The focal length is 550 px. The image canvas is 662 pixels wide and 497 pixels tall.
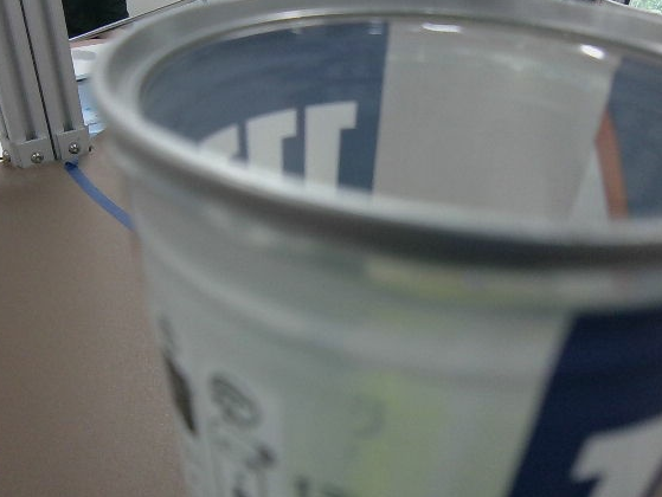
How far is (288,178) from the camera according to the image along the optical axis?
0.525 feet

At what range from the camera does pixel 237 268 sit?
87 millimetres

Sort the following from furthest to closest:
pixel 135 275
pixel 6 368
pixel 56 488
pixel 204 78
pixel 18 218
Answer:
pixel 18 218
pixel 135 275
pixel 6 368
pixel 56 488
pixel 204 78

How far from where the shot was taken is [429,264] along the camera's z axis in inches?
3.13

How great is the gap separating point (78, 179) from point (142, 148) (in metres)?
0.42

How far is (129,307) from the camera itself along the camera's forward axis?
1.121 feet

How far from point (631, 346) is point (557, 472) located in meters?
0.03

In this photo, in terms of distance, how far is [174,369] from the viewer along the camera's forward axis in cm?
11.7

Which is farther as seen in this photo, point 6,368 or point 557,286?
point 6,368

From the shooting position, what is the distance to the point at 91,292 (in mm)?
351

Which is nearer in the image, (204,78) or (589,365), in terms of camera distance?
(589,365)

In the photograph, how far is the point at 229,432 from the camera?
10.5cm

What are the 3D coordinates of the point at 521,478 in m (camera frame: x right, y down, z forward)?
(0.033, 0.040, 0.096)

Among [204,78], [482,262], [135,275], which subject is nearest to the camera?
[482,262]

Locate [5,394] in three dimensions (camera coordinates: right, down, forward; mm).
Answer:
(-168, 75, 281)

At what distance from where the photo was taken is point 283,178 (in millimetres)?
160

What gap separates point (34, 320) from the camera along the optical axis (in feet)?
1.07

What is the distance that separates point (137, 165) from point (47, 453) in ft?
0.73

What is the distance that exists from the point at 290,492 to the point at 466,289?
5.1 cm

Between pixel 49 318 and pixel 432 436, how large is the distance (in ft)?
1.00

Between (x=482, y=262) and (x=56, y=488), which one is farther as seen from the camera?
(x=56, y=488)

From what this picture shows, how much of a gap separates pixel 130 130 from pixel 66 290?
29.6 centimetres

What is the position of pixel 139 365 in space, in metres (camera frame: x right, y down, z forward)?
(-0.107, 0.065, 0.304)
